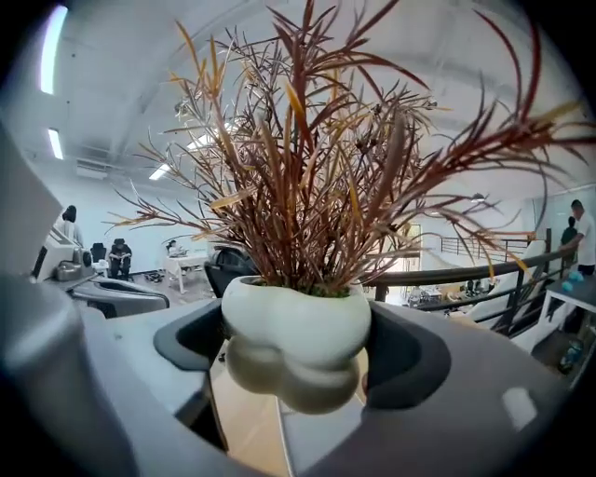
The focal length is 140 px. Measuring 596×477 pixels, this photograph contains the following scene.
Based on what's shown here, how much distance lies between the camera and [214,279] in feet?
3.207

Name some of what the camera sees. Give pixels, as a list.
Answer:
- tray [312,442]
- lumpy white pot [296,340]
